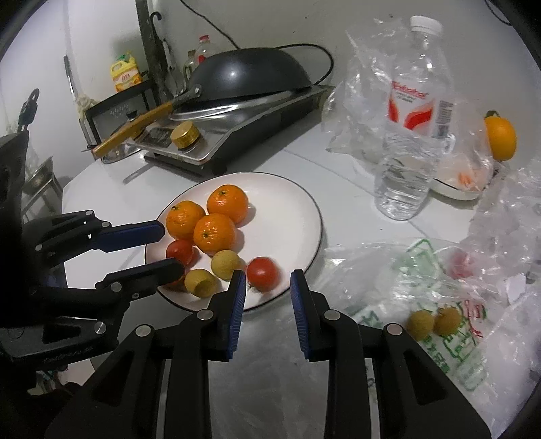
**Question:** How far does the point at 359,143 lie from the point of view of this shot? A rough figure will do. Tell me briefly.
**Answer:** Roughly 29 centimeters.

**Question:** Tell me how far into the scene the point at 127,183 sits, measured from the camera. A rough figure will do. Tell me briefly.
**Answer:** Somewhere near 36 centimeters.

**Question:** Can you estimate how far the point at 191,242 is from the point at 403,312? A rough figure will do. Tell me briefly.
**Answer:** Looks like 21 centimeters.

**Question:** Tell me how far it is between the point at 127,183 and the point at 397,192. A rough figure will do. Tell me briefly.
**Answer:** Roughly 47 centimeters in a straight line.

